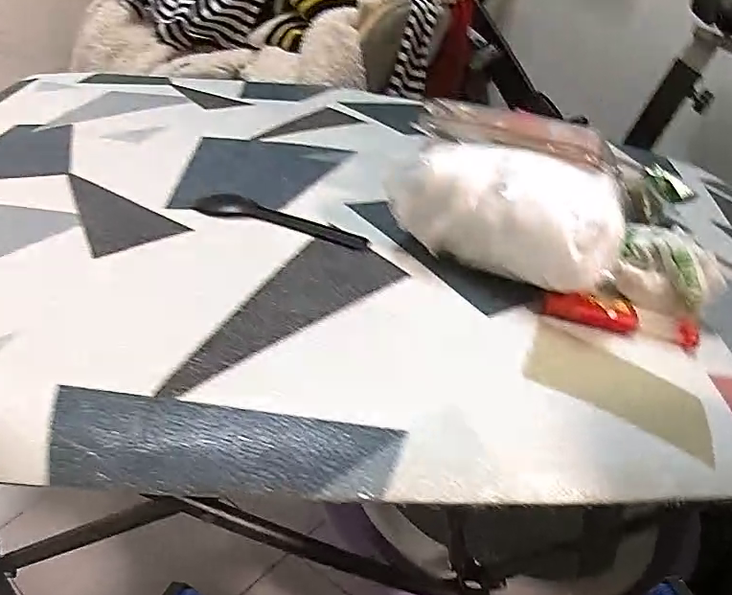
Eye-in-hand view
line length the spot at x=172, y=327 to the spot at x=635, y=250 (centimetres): 22.6
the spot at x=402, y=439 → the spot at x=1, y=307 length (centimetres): 17.7
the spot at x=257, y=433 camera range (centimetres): 18.0
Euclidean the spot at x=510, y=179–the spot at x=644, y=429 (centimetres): 12.4
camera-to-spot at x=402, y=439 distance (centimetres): 18.7
